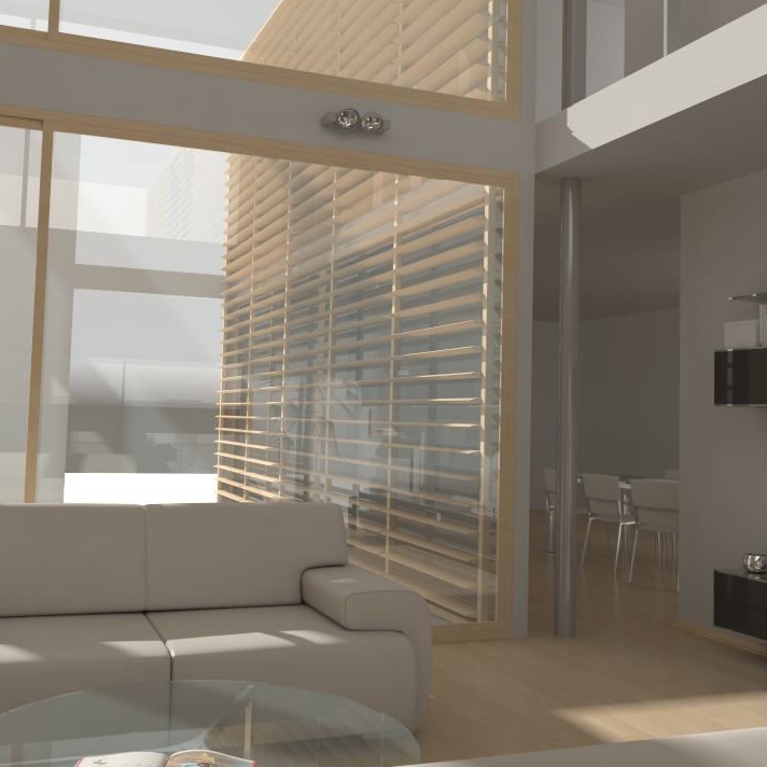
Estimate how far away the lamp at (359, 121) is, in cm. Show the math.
Edges: (320, 119), (390, 123)
True size ≈ 37.8 cm
Size in the image = √((390 - 320)² + (123 - 119)²) = 70 px
Focal length ≈ 960 px
Distance from the camera = focal length × true size / size in the image = 960 × 37.8 / 70 = 518.4 cm
